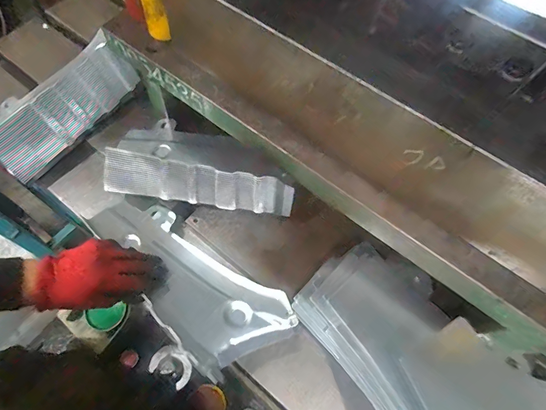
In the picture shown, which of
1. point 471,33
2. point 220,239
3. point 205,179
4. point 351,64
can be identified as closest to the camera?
point 471,33

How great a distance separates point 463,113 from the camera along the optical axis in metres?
0.317

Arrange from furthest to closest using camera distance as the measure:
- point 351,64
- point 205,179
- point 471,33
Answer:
point 205,179 → point 351,64 → point 471,33

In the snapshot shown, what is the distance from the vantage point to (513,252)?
0.371m

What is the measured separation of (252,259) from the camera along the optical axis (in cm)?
53.8

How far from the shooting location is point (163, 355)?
54.8 centimetres

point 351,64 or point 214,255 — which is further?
point 214,255

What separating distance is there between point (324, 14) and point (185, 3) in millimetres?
203

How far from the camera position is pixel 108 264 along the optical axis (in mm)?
377

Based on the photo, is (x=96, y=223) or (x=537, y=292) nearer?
(x=537, y=292)

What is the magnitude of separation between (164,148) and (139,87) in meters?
0.166

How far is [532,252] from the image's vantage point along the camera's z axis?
358mm

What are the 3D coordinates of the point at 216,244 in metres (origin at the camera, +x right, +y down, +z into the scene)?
(-0.091, 0.062, 0.544)

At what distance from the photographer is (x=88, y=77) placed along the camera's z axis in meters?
0.555

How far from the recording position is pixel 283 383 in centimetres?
50.5

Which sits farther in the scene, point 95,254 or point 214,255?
point 214,255

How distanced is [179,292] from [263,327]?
12.1 centimetres

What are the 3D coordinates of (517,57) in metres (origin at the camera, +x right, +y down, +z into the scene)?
(0.182, -0.111, 0.283)

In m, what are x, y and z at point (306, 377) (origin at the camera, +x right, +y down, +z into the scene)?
(0.047, 0.250, 0.513)

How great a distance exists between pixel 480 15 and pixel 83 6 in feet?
2.842

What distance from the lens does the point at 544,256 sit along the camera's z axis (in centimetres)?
35.3

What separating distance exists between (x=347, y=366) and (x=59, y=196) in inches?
20.95

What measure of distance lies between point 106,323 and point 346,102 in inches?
19.36
